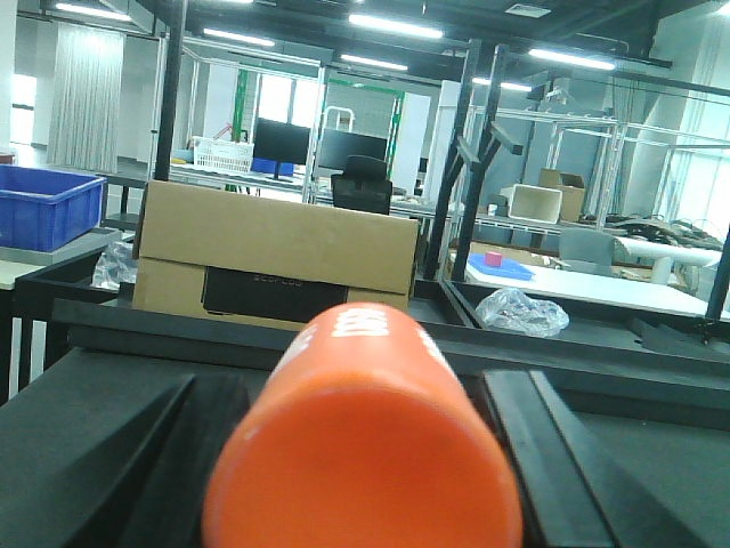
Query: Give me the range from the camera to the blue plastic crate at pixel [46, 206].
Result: 131.0 centimeters.
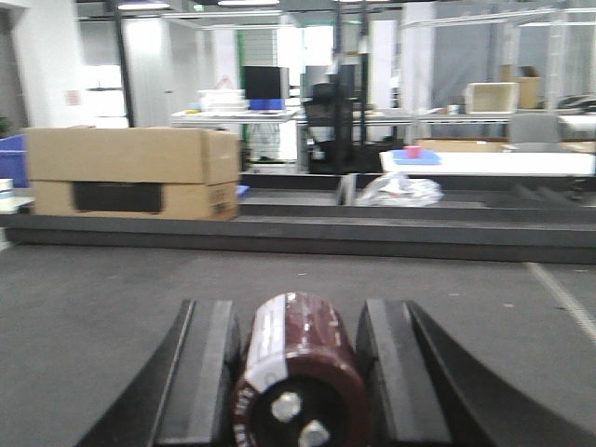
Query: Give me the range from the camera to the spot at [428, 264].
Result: 97.9 centimeters.
